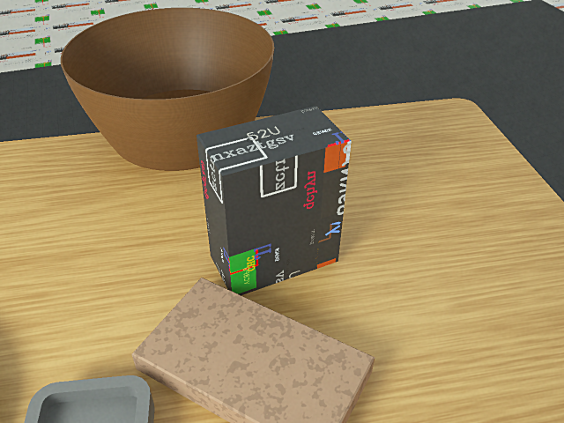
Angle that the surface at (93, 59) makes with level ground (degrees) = 76°
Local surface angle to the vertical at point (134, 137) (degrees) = 17°
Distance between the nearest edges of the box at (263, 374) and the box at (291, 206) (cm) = 0.4 centimetres
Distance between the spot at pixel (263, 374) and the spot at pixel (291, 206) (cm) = 8.1 centimetres
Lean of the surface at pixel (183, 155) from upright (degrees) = 21°
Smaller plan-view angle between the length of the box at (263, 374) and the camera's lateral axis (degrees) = 30°
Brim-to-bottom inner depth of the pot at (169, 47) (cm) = 6.2 centimetres
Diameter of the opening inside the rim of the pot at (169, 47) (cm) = 14.3 centimetres
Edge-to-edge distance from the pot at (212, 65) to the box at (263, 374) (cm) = 10.4 centimetres
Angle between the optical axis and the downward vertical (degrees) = 49°
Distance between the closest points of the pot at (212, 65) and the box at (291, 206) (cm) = 6.5 centimetres
